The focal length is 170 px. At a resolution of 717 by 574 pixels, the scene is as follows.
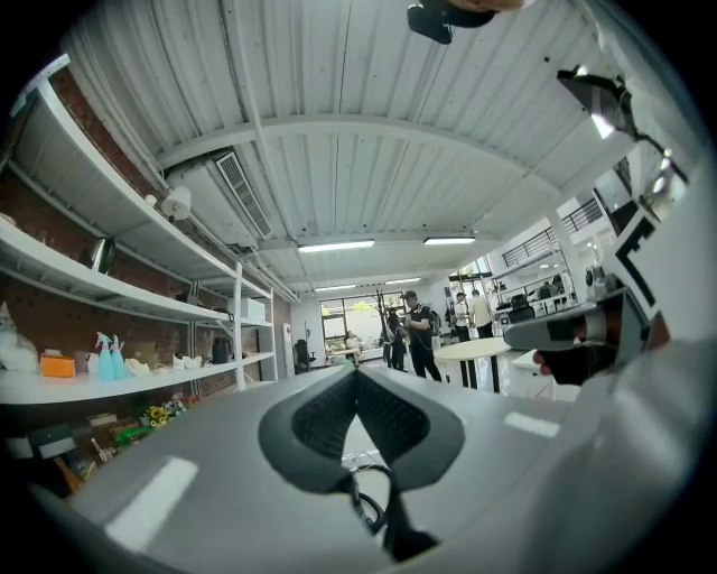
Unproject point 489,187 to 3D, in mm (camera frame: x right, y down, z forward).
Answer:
(2026, -1489, 1978)

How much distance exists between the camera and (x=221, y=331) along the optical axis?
1821 millimetres

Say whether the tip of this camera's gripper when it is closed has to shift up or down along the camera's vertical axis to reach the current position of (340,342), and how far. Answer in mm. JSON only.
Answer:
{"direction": "down", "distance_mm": 1774}

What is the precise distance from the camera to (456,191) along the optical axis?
207.7 centimetres

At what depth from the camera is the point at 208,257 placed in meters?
1.015

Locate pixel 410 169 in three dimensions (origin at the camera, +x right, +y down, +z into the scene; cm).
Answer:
(64.1, -135.5, 171.1)

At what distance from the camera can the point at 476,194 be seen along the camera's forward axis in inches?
83.87

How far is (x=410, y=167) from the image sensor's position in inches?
66.29

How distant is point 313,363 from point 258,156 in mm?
5397

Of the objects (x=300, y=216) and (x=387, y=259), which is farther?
(x=387, y=259)

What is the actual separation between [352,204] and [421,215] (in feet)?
4.007

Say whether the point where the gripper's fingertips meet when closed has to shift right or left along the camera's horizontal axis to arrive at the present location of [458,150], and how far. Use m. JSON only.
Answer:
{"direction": "right", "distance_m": 1.013}

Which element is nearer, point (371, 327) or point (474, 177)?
point (474, 177)

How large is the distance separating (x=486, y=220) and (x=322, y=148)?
3.313m

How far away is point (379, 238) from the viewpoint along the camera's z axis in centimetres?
289.4

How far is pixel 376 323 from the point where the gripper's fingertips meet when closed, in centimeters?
552.3

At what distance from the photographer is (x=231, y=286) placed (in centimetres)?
169.1

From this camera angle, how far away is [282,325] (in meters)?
2.997

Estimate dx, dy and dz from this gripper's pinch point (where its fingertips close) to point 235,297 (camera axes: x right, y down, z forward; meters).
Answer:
(-1.111, 0.059, 1.262)

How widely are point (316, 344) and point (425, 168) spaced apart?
522.4 cm

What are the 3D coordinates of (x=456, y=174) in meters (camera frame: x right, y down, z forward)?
(1.302, -1.440, 1.775)

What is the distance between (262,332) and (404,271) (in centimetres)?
391.5

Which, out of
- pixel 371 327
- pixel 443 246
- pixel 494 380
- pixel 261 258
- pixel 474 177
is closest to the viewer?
pixel 494 380

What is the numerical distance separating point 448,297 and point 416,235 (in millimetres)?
3479

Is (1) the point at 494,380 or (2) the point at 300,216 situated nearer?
(1) the point at 494,380

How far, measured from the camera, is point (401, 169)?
5.606 ft

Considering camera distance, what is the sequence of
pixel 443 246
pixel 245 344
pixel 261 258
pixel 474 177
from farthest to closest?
pixel 443 246 → pixel 261 258 → pixel 245 344 → pixel 474 177
